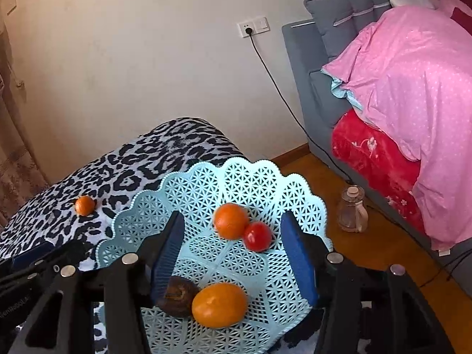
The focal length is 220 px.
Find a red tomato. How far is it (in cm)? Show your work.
Position in the image: (257, 236)
Endpoints: (244, 232), (272, 242)
Apparent span = sqrt((272 - 244)^2 + (242 - 232)^2) = 30 px
Actual span ≈ 2.8 cm
Distance from the camera = focal length * actual span / apparent span = 220 * 2.8 / 30 = 20.5 cm
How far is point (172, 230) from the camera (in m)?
0.101
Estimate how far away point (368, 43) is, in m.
0.838
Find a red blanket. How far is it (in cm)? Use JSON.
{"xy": [377, 155], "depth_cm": 81.0}
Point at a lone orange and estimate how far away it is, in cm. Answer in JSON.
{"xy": [85, 205], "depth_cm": 32.9}
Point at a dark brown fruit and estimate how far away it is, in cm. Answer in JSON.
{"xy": [177, 295], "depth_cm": 16.0}
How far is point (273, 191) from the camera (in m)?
0.225
